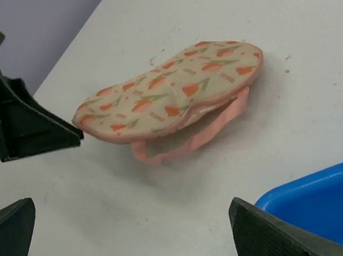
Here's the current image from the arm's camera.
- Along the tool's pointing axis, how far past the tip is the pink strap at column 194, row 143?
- 24.1 centimetres.
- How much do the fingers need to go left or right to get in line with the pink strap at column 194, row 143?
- 9.1 centimetres right.
